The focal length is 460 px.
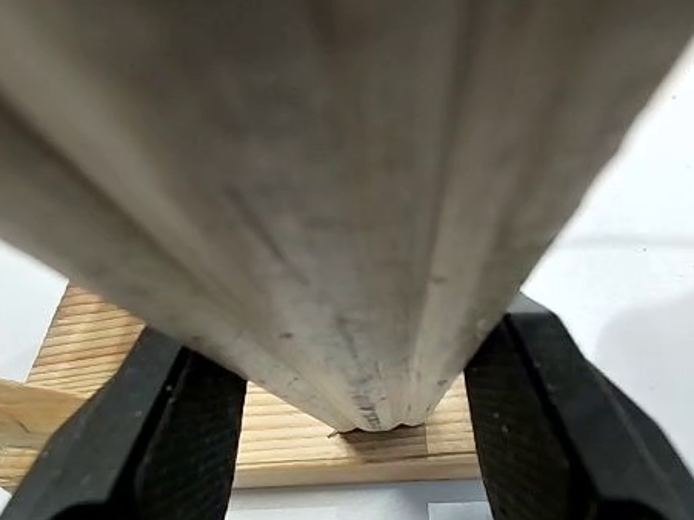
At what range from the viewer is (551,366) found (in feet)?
0.21

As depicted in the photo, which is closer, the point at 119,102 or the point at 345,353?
the point at 119,102

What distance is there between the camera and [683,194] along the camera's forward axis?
0.23 metres

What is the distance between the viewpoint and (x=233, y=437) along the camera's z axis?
0.08m

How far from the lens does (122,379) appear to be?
0.208ft

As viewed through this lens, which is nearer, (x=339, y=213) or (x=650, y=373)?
(x=339, y=213)

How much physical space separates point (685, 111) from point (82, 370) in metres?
0.32

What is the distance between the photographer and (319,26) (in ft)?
0.11

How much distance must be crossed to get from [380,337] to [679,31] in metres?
0.05

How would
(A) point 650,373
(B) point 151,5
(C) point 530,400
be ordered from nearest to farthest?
(B) point 151,5, (C) point 530,400, (A) point 650,373

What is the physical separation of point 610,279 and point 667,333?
31 millimetres

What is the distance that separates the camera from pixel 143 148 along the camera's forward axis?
0.129 feet

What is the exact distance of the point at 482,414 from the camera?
0.08 m

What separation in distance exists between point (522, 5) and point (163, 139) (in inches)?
1.16

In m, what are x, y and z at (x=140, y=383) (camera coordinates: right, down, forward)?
(-0.028, 0.017, 0.062)

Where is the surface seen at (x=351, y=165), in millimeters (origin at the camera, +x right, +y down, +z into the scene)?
(0, -8, 42)

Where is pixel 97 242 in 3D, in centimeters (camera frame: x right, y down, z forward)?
(-2.5, -0.2, 4.7)

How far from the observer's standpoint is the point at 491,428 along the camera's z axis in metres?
0.08

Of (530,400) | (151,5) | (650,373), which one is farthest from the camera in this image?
(650,373)

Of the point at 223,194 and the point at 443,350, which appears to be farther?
the point at 443,350

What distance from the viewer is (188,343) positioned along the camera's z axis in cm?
6.5
